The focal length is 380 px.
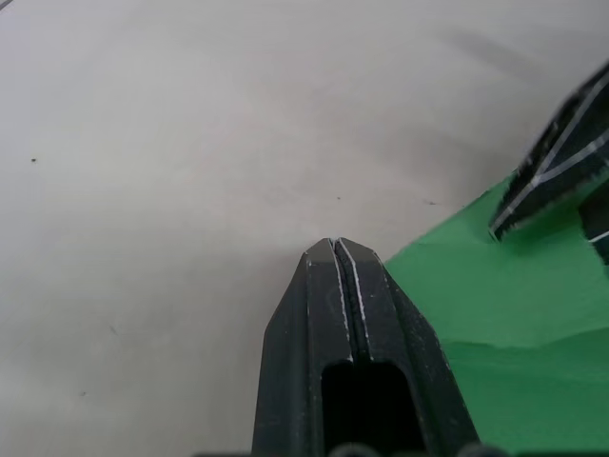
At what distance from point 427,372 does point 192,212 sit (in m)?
0.076

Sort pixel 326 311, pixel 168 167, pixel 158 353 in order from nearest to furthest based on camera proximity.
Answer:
pixel 326 311, pixel 158 353, pixel 168 167

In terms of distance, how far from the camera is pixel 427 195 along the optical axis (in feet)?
0.370

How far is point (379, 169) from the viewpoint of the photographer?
116 mm

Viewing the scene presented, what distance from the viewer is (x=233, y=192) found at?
0.111 m

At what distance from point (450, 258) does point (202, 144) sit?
0.081 meters

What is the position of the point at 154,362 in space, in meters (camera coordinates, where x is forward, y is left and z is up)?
(0.091, 0.037, -0.033)

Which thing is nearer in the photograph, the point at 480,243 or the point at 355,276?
the point at 355,276

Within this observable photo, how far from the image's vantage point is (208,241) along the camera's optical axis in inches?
4.11

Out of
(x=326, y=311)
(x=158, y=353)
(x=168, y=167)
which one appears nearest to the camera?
(x=326, y=311)

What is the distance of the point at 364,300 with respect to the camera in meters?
0.066

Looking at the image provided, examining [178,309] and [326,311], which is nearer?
[326,311]

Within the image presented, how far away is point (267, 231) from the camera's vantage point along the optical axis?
0.349 feet

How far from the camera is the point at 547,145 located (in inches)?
3.61

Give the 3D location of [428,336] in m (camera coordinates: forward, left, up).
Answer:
(0.066, -0.022, -0.019)

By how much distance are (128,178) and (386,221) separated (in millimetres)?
78

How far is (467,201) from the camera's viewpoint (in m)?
0.112

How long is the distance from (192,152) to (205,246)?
32 millimetres

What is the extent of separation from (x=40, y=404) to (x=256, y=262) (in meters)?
0.060

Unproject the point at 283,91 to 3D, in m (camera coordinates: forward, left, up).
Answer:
(0.128, 0.007, 0.047)

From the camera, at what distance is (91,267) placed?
0.329 feet

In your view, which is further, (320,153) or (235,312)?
(320,153)
